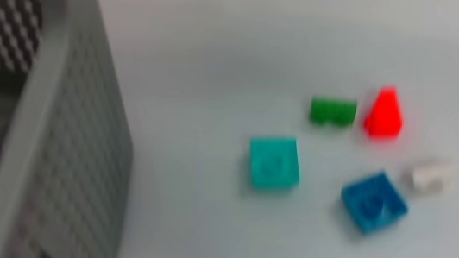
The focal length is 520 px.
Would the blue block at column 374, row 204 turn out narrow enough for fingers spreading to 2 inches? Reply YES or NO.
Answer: YES
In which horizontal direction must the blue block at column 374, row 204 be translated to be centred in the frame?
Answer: left
